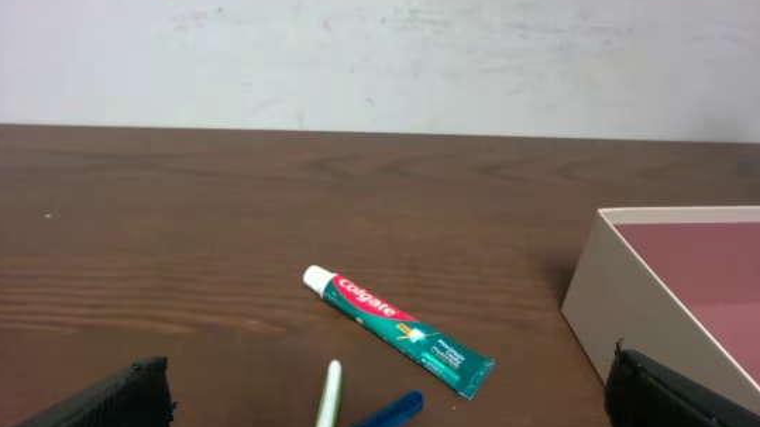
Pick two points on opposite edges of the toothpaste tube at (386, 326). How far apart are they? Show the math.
Actual size ≈ 14.3 cm
Opposite edges: (304, 280), (482, 380)
Size in the image = √((482 − 304)² + (380 − 280)²) = 204 px
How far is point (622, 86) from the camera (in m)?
0.591
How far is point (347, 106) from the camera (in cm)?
58.7
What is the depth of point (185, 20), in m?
0.521
